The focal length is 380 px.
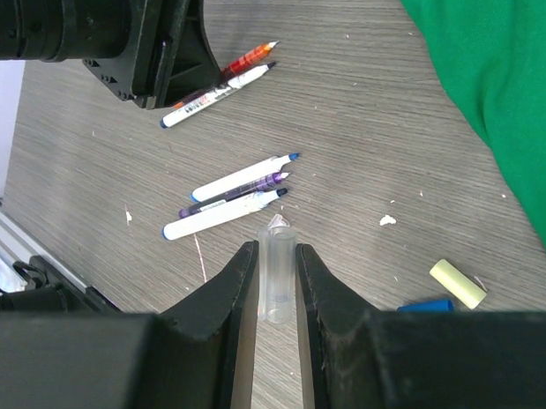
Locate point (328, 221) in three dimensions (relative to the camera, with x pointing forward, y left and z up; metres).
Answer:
(0.269, -0.039, -0.012)

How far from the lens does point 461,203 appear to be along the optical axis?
0.22m

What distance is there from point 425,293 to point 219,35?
0.880ft

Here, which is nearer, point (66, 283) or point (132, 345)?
point (132, 345)

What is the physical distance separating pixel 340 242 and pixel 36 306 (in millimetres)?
365

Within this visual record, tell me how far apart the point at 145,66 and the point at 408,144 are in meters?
0.17

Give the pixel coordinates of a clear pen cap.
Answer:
(278, 276)

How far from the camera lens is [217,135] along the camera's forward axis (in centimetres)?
33.4

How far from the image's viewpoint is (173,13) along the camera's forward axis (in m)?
0.22

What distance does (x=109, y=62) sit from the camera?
238 millimetres

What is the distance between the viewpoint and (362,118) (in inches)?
10.03

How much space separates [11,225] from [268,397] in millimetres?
494

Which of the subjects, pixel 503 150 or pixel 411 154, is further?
pixel 411 154

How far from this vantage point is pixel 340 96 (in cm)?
26.5

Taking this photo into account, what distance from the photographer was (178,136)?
36.4 cm

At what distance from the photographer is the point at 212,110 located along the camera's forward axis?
33.8cm

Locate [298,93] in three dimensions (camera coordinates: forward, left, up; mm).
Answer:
(286, -19, 83)

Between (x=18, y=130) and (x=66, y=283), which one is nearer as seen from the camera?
(x=66, y=283)
